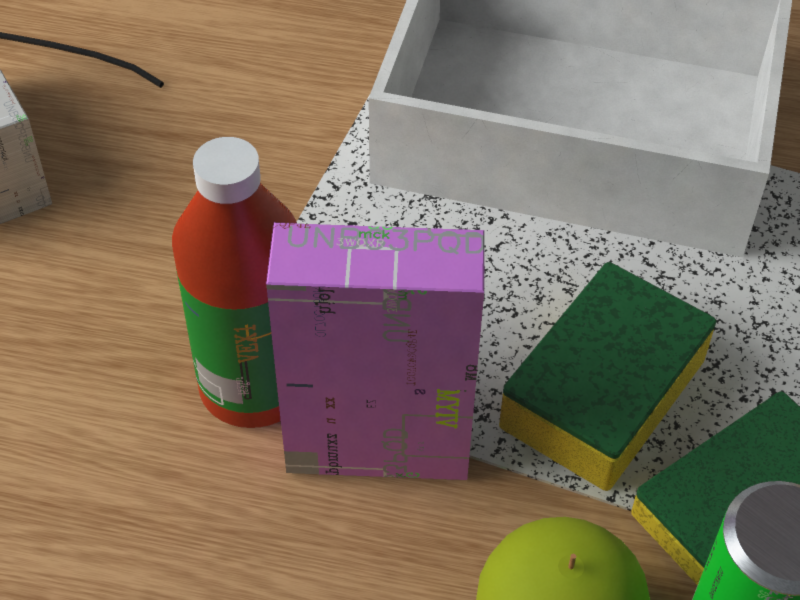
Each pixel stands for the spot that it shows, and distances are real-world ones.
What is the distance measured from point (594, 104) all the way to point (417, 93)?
116 mm

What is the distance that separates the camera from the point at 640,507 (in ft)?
2.366

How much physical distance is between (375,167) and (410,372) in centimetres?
22.8

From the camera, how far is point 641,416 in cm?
72.7

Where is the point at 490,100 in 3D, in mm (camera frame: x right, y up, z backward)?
(59, 130, -920)

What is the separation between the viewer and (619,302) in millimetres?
773

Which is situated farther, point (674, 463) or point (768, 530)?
point (674, 463)

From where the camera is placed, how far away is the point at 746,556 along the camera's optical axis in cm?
57.6

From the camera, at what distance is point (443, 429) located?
709 mm

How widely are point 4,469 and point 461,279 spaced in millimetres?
289

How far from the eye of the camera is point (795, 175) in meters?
0.886

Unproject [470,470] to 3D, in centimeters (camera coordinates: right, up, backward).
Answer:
(3.8, -9.1, -75.4)

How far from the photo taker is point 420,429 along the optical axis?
2.328ft

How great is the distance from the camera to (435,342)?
2.135 feet

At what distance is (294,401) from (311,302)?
81mm

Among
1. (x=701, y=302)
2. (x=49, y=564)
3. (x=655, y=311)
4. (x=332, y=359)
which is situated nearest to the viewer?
(x=332, y=359)

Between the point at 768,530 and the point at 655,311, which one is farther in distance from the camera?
the point at 655,311
